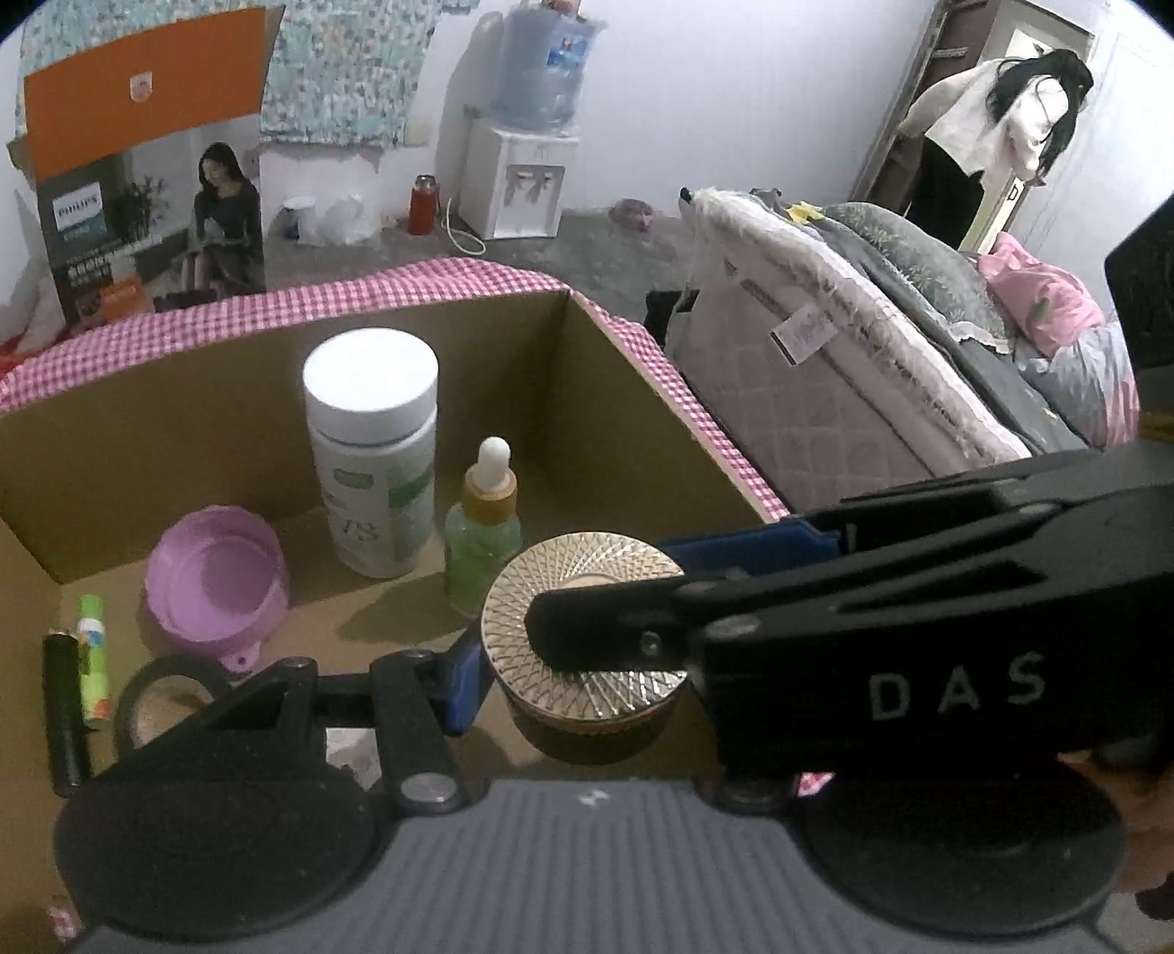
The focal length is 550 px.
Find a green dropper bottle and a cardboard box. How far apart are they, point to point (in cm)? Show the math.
Green dropper bottle: at (481, 539), depth ≈ 21.3 cm
Cardboard box: at (646, 396), depth ≈ 21.8 cm
Gap in the image plane ≈ 8.7 cm
Depth gap = 21.8 − 21.3 = 0.5 cm
Total distance = √(gap in the image plane² + depth gap²) = √(8.7² + 0.5²) = 8.7 cm
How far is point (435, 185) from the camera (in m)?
1.38
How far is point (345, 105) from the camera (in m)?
1.13
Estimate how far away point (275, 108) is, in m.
1.02
